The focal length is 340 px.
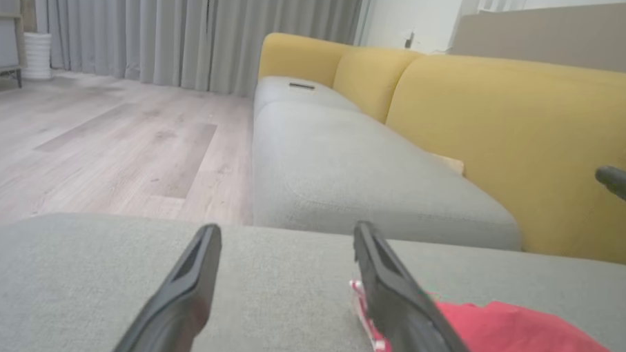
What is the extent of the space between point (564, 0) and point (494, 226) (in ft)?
4.396

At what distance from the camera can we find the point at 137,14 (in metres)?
3.261

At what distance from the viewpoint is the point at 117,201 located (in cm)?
113.0

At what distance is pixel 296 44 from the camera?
279.3 cm

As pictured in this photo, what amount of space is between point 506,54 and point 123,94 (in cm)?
272.7

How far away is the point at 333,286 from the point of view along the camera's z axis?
342 millimetres

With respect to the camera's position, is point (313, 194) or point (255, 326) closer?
point (255, 326)

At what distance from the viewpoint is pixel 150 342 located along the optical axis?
2.42 inches

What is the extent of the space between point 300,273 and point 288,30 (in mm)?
3585

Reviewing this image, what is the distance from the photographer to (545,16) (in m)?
1.286

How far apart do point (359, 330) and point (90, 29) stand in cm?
402.7

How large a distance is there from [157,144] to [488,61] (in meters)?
1.538

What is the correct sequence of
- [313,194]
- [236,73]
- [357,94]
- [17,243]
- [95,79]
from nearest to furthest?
1. [17,243]
2. [313,194]
3. [357,94]
4. [95,79]
5. [236,73]

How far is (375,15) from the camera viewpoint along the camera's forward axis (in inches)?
123.28

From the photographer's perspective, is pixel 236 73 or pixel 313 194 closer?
pixel 313 194

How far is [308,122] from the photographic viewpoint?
3.739ft

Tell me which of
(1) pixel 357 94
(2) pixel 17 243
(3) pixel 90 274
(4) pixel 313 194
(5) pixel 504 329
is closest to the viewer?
(5) pixel 504 329

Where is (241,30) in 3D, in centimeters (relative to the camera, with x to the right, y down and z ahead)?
(-72.6, -147.2, 348.6)

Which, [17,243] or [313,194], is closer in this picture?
[17,243]

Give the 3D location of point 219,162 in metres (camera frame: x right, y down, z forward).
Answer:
(-0.475, -0.068, 1.682)

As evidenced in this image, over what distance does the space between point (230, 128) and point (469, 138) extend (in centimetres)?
166.1

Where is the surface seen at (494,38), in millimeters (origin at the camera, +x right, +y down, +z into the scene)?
(777, -587, 1546)

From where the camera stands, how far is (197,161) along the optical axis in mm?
1641
